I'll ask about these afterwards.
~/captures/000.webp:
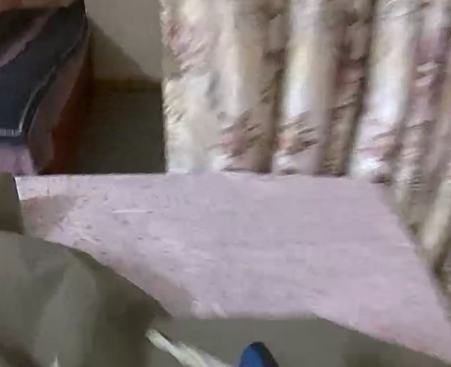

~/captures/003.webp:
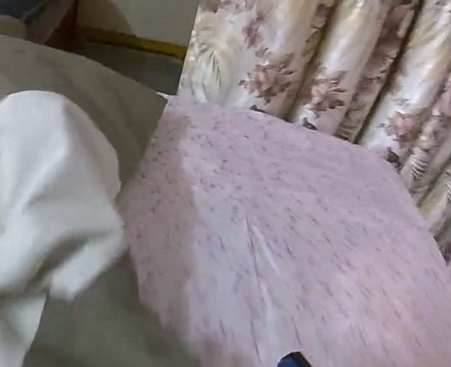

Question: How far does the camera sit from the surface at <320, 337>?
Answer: Approx. 238 mm.

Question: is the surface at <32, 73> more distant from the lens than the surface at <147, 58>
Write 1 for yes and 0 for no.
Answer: 0

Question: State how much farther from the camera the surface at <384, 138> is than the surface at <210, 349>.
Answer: Approx. 299 mm.

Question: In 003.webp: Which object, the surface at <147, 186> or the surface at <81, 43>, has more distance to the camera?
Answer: The surface at <81, 43>.

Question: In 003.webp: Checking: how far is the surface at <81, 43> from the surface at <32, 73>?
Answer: Approx. 2404 mm.

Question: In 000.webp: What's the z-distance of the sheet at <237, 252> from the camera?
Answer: Approx. 348 mm.

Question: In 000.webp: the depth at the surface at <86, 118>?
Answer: Approx. 2219 mm.

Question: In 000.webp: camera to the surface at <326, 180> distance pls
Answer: Approx. 456 mm.

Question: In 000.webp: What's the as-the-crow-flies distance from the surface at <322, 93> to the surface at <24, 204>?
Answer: Approx. 342 mm.

